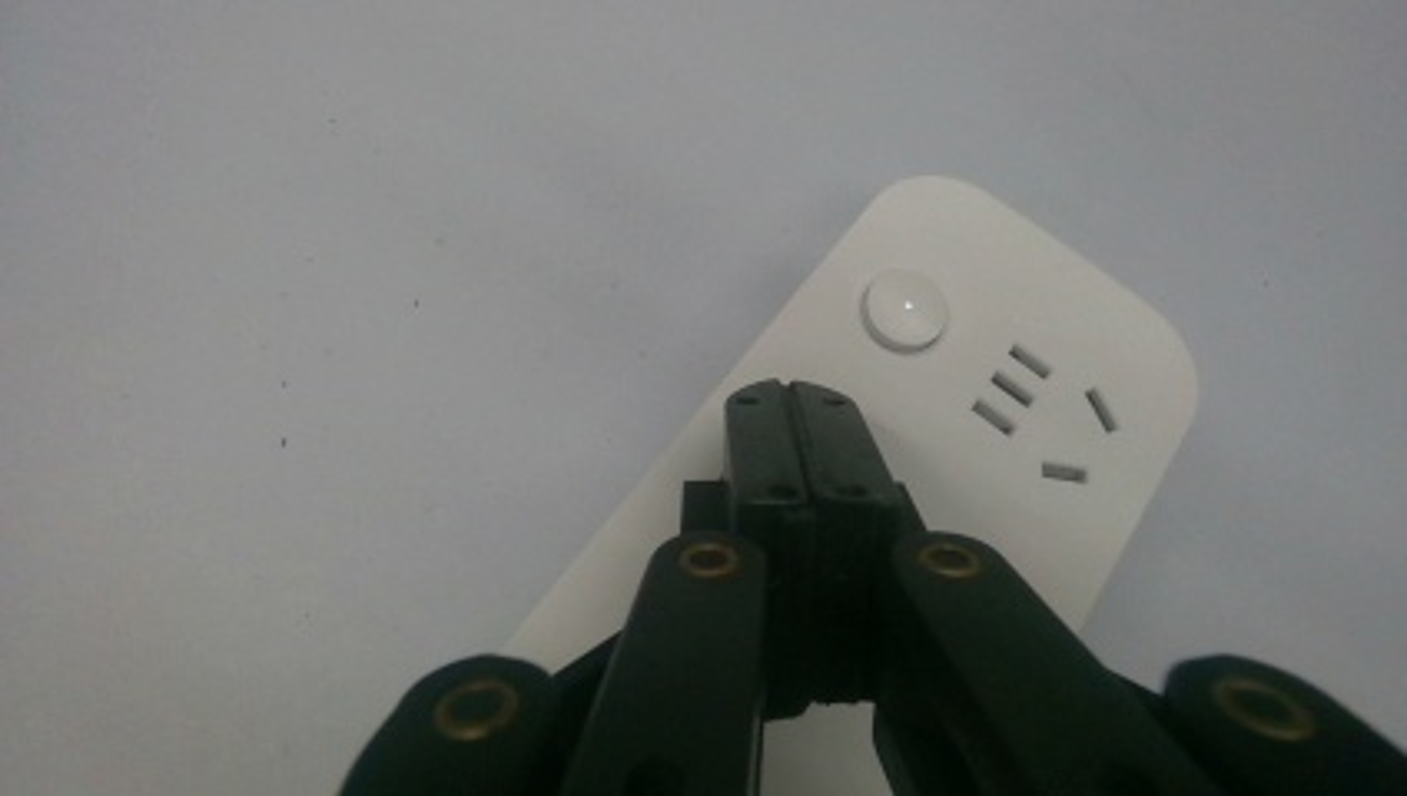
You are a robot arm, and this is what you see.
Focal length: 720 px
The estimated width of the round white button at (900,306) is 0.6 inches.
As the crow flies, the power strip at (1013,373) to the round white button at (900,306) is 0.9 inches.
